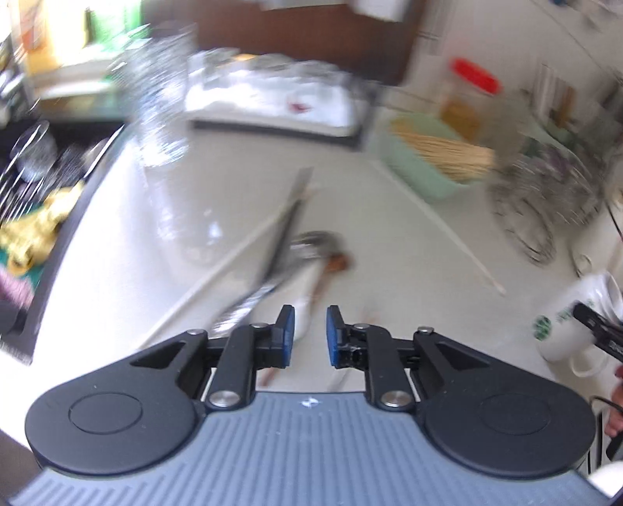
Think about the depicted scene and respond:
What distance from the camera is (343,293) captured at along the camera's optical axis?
270 millimetres

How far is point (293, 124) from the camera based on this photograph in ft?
1.216

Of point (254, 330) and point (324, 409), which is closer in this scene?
point (324, 409)

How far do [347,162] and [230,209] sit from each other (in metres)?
0.173

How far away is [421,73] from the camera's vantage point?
437 mm

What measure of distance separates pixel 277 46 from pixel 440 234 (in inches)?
13.34

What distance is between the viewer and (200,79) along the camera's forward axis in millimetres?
348

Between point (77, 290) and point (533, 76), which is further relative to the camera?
point (533, 76)

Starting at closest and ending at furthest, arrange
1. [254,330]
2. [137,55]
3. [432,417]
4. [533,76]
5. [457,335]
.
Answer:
1. [432,417]
2. [254,330]
3. [137,55]
4. [457,335]
5. [533,76]

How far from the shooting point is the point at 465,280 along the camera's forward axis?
31.4 centimetres

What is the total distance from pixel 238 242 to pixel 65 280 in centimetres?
18.6

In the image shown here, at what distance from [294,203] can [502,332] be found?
0.289 metres

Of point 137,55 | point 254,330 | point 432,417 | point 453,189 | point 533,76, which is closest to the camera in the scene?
point 432,417

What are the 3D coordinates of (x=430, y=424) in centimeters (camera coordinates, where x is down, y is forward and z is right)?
(3.7, 4.9, 2.5)

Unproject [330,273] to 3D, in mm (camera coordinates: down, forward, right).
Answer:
(26, 277, 18)

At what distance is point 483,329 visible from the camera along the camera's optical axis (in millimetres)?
281

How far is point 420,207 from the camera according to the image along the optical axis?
14.31 inches

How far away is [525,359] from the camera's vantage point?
0.269m

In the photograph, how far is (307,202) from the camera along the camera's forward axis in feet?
1.055

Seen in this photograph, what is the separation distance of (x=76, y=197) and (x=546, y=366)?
0.638 meters

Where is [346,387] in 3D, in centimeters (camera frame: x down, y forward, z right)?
(11.7, 22.1, 2.9)

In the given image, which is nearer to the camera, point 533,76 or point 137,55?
point 137,55

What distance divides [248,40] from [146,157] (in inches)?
8.41
